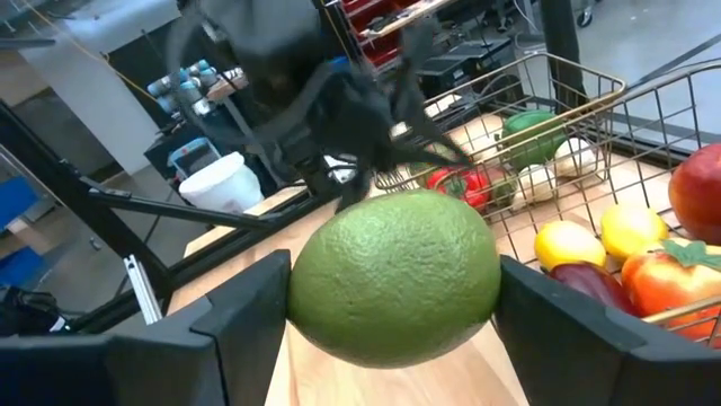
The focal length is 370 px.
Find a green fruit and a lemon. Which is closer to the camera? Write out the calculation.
Green fruit: pixel (397, 274), depth: about 8.6 cm
Lemon: pixel (567, 244), depth: about 34.2 cm
Comparison: 8.6 < 34.2
Answer: green fruit
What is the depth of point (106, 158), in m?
4.731
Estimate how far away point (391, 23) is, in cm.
317.2
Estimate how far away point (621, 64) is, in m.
2.430
